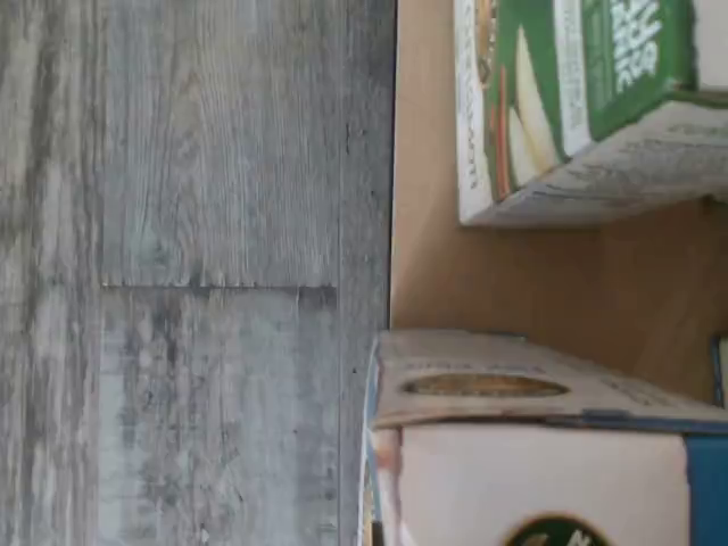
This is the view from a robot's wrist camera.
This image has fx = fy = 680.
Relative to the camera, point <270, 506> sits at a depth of 38.0cm.
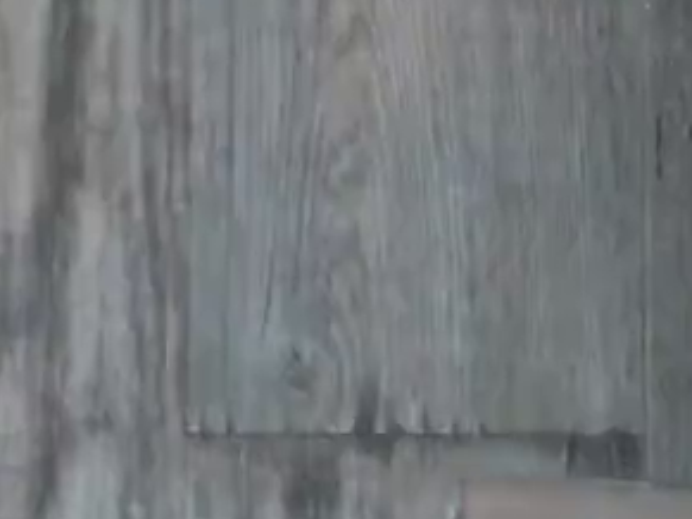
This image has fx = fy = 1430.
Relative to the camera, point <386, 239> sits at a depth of 41.6cm.
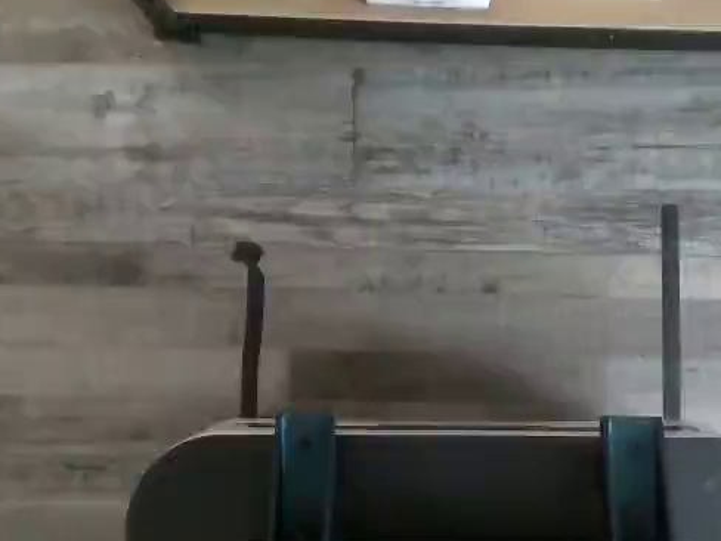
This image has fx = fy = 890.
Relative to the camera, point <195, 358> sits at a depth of 99.6cm.
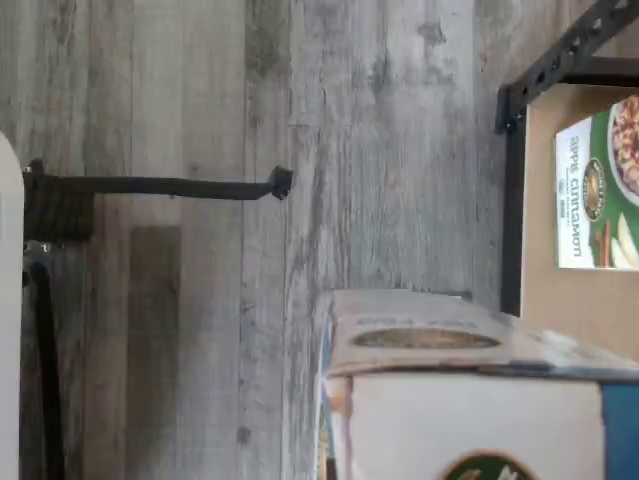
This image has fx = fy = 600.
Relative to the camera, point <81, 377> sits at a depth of 64.4cm.
